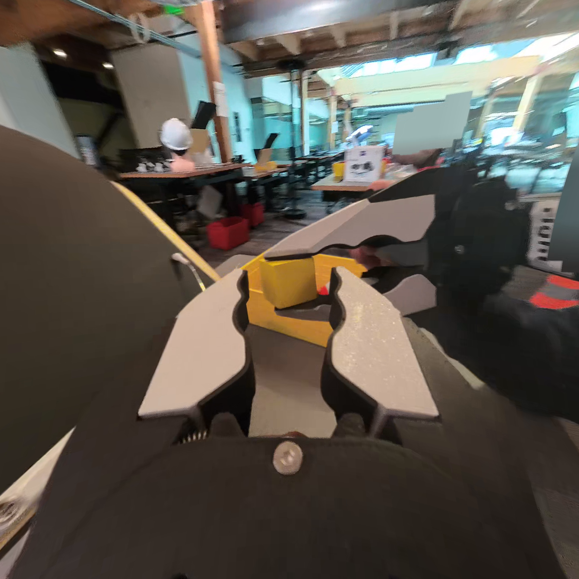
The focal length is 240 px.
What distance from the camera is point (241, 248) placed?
291.7 centimetres

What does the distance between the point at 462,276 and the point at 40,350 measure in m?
0.30

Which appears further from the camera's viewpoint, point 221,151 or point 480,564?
point 221,151

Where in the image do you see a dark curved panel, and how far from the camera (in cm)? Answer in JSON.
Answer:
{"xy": [78, 266], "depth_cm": 23.0}

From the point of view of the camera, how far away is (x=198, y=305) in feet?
0.32

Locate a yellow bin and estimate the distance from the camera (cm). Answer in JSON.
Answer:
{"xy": [288, 326], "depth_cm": 48.3}

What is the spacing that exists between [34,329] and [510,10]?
770.9cm

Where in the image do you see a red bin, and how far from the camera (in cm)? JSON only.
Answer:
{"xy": [227, 232], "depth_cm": 270.0}

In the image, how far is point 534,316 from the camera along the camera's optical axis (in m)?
0.25

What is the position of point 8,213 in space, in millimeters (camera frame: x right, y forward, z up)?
(-254, 219, 68)

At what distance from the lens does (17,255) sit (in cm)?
20.5

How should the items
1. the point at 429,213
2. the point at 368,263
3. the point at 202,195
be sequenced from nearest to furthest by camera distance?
the point at 429,213 → the point at 368,263 → the point at 202,195

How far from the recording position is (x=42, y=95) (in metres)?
4.71

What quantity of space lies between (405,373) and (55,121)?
25.023 feet

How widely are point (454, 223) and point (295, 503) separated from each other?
0.524ft

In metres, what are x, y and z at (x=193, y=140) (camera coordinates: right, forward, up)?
(-0.927, 2.351, 1.438)

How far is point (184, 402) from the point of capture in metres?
0.06

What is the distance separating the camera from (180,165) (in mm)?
2061

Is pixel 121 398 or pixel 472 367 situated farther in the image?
pixel 472 367

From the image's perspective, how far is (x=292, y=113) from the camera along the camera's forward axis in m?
3.38

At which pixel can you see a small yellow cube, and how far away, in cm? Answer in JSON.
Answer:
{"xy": [288, 285], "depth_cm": 13.4}
